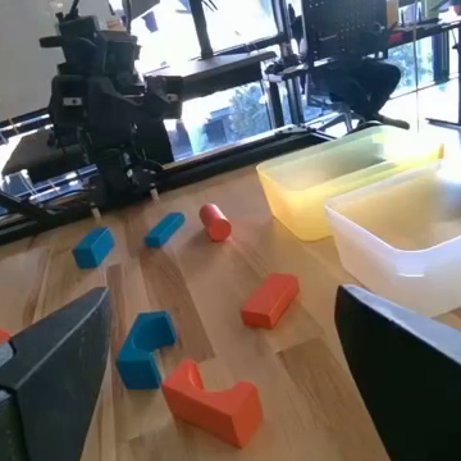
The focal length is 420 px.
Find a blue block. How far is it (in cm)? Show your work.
Location: (153, 334)
Opposite edges: (132, 388), (158, 313)
Apparent size = √((158 - 132)² + (388 - 313)²) = 79 px
Physical size ≈ 6.5 cm
Depth = focal length × physical size / apparent size = 420 × 6.5 / 79 = 34.6 cm
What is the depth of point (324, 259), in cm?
42.9
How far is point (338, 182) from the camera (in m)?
0.43
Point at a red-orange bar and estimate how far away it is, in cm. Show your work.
Location: (266, 305)
Opposite edges: (255, 290), (284, 310)
Apparent size = √((284 - 255)² + (310 - 290)²) = 35 px
Physical size ≈ 3.3 cm
Depth = focal length × physical size / apparent size = 420 × 3.3 / 35 = 39.6 cm
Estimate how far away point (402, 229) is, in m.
0.44
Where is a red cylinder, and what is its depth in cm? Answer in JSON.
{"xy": [215, 223], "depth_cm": 52.0}
